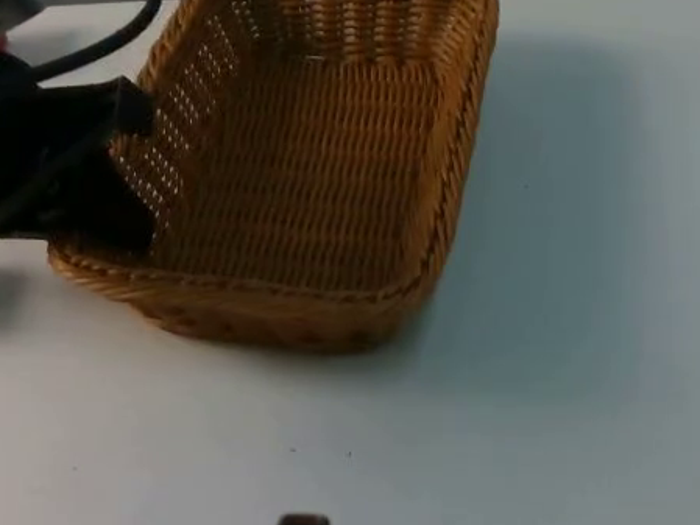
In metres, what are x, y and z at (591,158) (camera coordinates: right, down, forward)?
(0.147, -0.063, 0.585)

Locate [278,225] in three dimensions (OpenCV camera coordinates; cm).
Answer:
(-4.1, -2.1, 54.8)

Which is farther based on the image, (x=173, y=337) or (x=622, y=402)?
(x=173, y=337)

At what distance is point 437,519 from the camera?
42.0 cm

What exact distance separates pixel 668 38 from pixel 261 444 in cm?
41.4

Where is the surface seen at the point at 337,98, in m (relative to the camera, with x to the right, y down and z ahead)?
(-0.008, -0.106, 0.624)

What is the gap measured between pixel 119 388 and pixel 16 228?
9.4 centimetres

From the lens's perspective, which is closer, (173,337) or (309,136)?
(173,337)

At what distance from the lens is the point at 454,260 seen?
533 mm

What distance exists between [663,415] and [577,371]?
4.6 cm

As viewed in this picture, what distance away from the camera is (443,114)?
0.576 metres

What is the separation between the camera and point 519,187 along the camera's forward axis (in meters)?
0.571

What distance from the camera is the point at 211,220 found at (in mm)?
553

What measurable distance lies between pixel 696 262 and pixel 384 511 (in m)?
0.227

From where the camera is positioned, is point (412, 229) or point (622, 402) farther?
point (412, 229)

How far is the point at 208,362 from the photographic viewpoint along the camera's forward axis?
0.493m

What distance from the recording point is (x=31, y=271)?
0.549 meters

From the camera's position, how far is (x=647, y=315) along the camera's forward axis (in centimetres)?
49.5

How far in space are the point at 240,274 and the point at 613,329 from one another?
201 millimetres

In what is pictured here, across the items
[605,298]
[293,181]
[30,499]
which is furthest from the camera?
[293,181]

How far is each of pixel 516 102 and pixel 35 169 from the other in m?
0.322

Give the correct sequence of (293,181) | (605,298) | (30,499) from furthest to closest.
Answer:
(293,181)
(605,298)
(30,499)

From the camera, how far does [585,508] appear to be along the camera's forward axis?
41.8 centimetres
